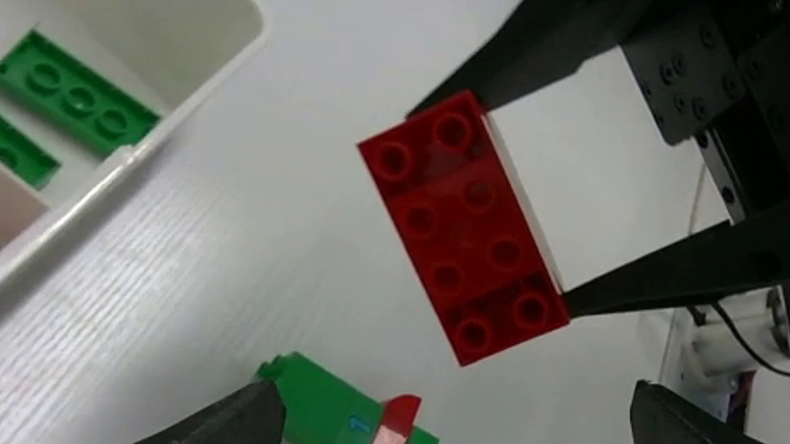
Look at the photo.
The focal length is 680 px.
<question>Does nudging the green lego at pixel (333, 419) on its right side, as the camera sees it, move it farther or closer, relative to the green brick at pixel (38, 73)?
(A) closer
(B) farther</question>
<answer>(A) closer</answer>
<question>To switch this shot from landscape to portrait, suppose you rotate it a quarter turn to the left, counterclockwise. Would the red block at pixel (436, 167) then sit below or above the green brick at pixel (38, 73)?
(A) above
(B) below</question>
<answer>(A) above</answer>
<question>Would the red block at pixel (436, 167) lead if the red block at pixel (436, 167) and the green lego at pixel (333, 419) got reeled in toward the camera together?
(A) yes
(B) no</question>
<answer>(A) yes</answer>
